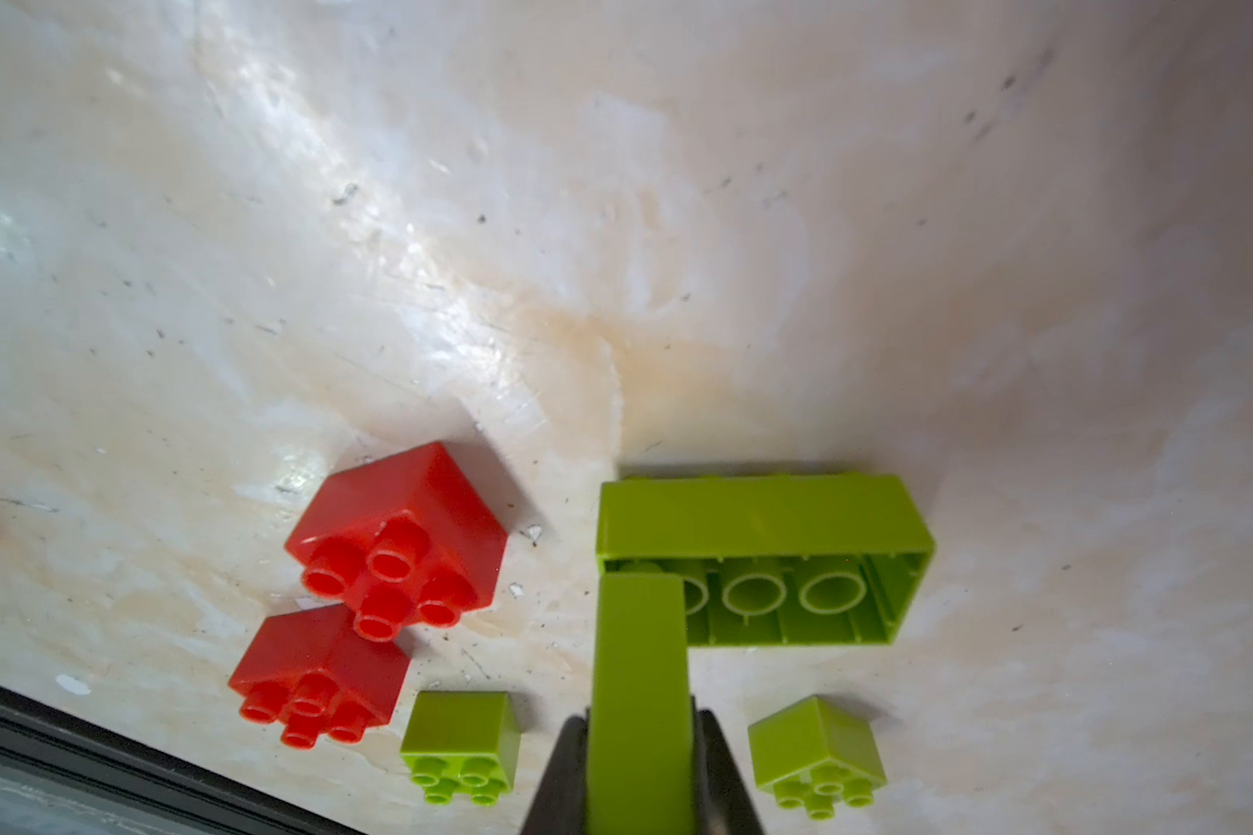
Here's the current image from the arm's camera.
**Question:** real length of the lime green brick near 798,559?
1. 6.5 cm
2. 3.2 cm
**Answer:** 1

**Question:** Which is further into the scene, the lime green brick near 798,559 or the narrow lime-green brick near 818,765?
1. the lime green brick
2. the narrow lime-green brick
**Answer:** 2

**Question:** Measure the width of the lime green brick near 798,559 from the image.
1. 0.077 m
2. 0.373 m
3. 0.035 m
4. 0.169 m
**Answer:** 3

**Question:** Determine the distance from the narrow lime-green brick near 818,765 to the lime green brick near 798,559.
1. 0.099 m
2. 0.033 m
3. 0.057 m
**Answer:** 1

